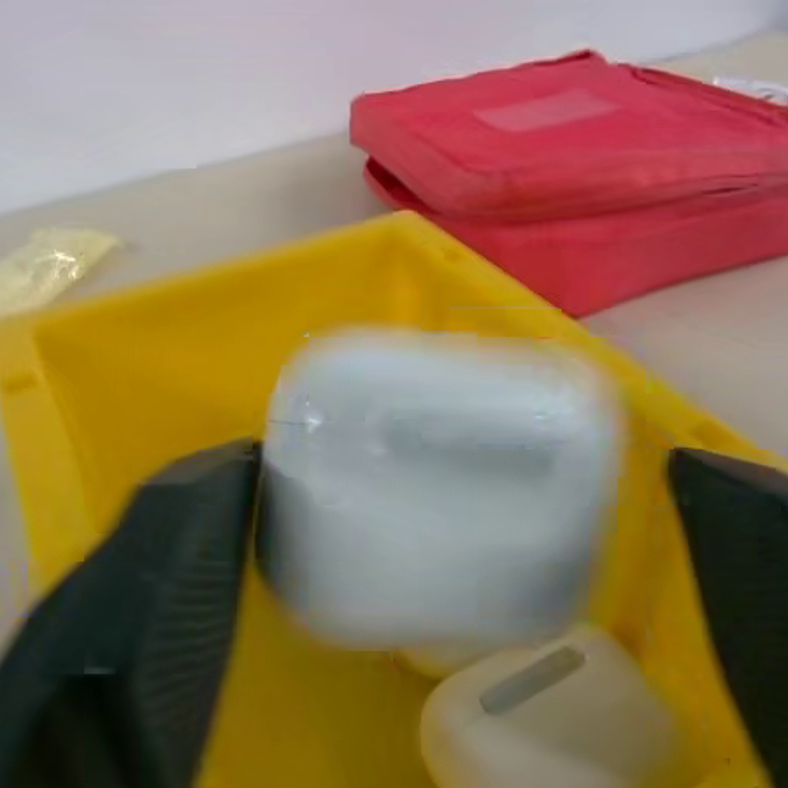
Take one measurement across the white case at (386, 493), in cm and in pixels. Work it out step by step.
Actual size ≈ 4.6 cm
Endpoints: (261, 484), (606, 510)
Size in the image = sqrt((606 - 261)^2 + (510 - 484)^2) = 346 px
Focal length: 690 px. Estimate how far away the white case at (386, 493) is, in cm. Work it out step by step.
Distance = focal length * actual size / size in the image = 690 * 4.6 / 346 = 9.2 cm
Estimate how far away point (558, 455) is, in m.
0.087
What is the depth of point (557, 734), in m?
0.139
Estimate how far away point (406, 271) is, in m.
0.199
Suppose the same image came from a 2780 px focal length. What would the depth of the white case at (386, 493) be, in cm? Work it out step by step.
Distance = focal length * actual size / size in the image = 2780 * 4.6 / 346 = 37.0 cm
